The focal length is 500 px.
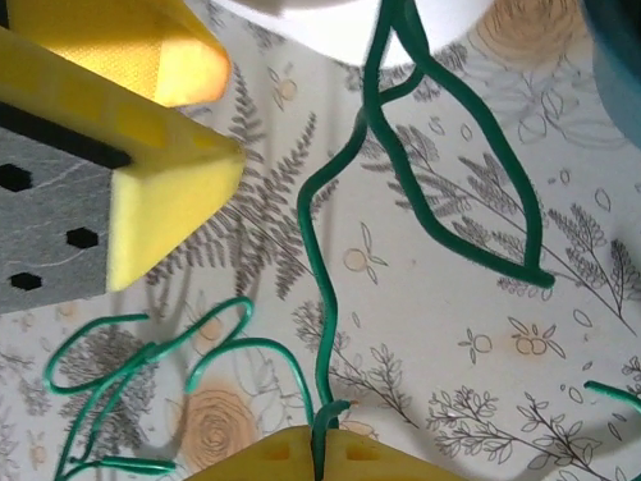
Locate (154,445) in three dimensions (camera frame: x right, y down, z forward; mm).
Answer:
(-70, 87, 205)

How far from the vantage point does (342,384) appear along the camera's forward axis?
0.583 feet

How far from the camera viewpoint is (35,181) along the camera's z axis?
0.264ft

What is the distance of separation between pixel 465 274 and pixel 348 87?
0.267 feet

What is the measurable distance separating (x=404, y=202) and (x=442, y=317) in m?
0.04

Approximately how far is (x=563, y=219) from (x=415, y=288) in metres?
0.05

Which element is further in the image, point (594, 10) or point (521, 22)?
point (521, 22)

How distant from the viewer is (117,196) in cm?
8.8

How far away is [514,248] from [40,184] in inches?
5.35

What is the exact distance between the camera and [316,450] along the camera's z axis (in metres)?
0.08

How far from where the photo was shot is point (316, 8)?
0.12m

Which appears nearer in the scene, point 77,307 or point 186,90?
point 186,90

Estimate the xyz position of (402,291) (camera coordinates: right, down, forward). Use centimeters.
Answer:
(2.8, 1.8, 17.4)

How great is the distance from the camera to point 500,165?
0.17 metres

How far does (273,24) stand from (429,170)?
0.07 meters

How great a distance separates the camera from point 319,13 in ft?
0.42

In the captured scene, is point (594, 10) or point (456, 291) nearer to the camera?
point (594, 10)

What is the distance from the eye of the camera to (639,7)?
0.494ft

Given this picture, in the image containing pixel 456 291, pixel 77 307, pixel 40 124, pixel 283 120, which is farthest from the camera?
pixel 77 307

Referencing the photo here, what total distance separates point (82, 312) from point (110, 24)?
0.474ft

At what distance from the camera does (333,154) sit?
189mm

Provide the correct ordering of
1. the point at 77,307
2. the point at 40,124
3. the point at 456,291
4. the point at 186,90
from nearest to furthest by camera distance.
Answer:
the point at 40,124 < the point at 186,90 < the point at 456,291 < the point at 77,307

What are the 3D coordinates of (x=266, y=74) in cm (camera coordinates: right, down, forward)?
(-2.2, -6.7, 20.4)
